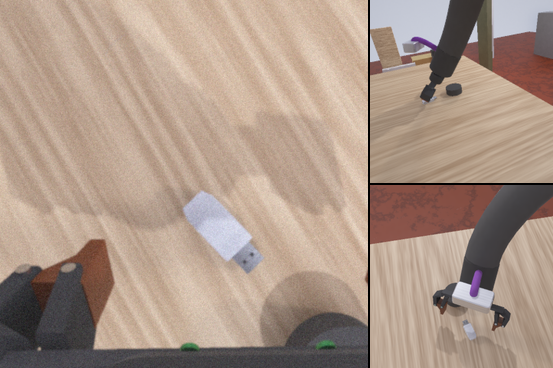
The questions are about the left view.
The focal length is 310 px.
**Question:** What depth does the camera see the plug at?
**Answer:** 6.0in

